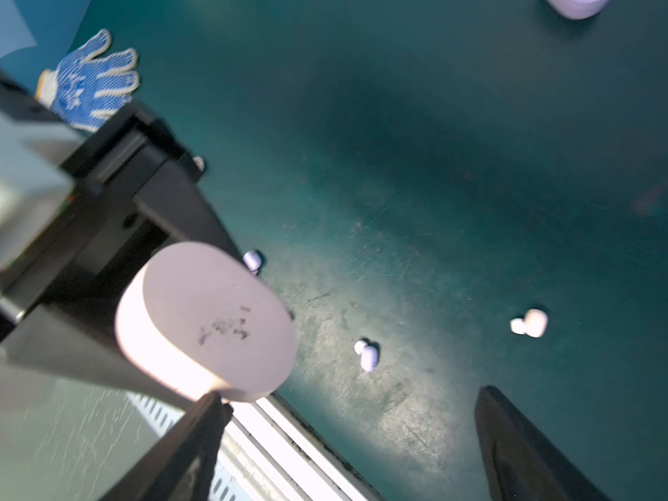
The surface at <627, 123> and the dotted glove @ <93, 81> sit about 67.4 centimetres from each other.
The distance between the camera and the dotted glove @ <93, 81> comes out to 46.8 centimetres.
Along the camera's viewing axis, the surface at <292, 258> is 34.5 centimetres out.
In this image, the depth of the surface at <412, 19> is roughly 30.9 centimetres.
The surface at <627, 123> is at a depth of 24.4 centimetres.
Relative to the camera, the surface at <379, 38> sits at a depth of 32.1 centimetres.
